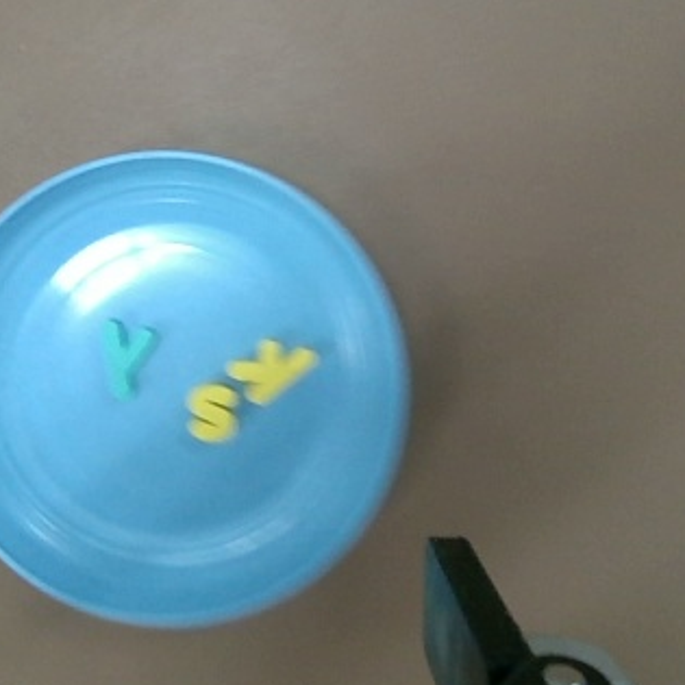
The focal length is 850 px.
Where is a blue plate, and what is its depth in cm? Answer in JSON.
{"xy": [170, 379], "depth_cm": 36.3}
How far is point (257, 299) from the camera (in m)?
0.362
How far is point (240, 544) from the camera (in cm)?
36.2
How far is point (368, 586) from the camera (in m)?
0.372
